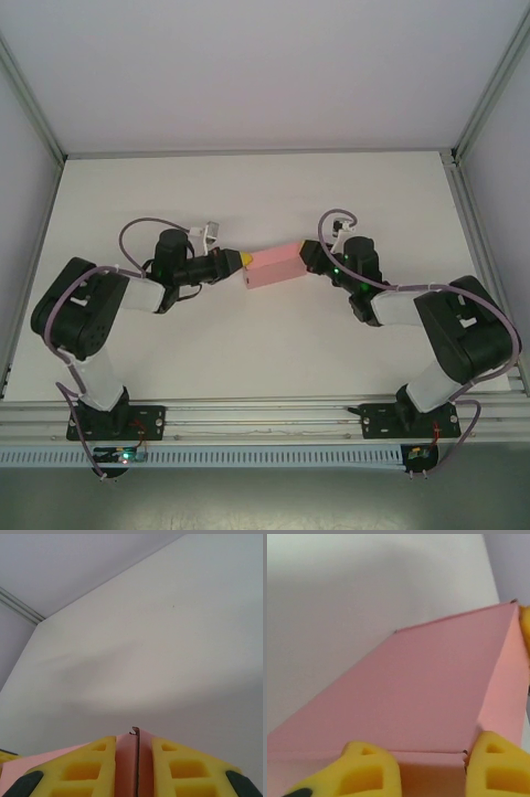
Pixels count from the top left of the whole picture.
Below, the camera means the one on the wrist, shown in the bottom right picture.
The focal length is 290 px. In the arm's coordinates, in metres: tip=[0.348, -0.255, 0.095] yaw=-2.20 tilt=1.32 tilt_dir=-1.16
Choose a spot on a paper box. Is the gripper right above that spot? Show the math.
Paper box: pixel (414, 684)
Where the gripper would land: (439, 754)
Offset right in the image ≈ 0.013 m (as if seen from straight overhead; perspective puts the point's pixel left of the landing spot)
Offset up in the image ≈ 0.033 m
Image right, in the arm's axes = (cos(yaw), sin(yaw)) = (cos(-2.20), sin(-2.20)) = (-0.589, -0.808)
Image up, in the arm's axes = (-sin(yaw), cos(yaw)) = (0.808, -0.589)
Move = offset right × image right + offset up × image up = 0.013 × (-0.589, -0.808) + 0.033 × (0.808, -0.589) = (0.019, -0.030) m
Target = tip + move = (0.348, -0.255) + (0.019, -0.030) = (0.367, -0.285) m
Distance to move = √(0.019² + (-0.030)²) = 0.036 m
Lined up (within 0.02 m)? 0.036 ≥ 0.02, so no
